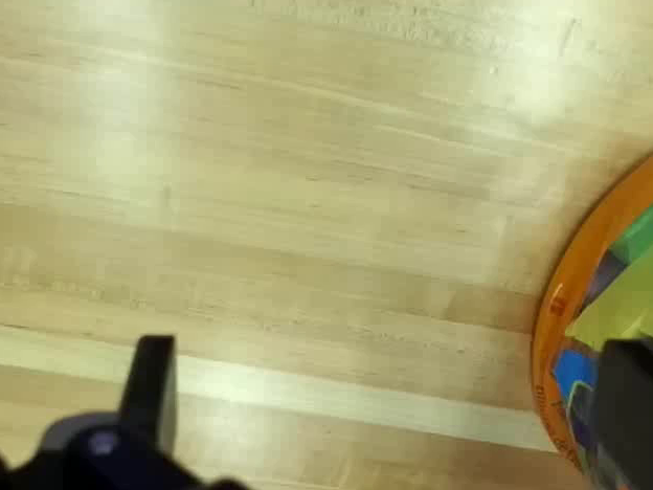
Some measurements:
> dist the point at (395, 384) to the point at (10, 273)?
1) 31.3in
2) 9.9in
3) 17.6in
2
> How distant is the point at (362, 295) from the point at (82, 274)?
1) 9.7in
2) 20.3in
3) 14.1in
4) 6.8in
4
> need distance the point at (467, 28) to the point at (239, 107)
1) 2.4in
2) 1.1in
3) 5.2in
3
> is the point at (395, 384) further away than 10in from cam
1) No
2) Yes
2
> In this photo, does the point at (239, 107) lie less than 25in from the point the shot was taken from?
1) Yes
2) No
1
